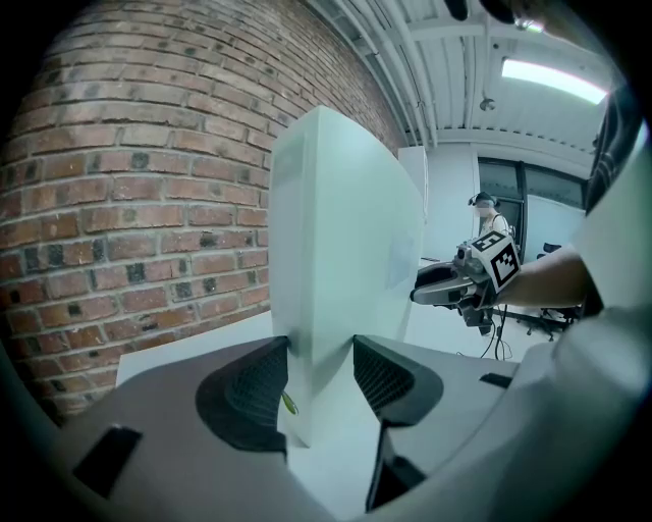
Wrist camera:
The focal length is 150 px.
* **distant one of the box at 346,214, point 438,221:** point 438,221
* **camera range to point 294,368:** 9.5 centimeters
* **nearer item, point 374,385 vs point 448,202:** point 374,385
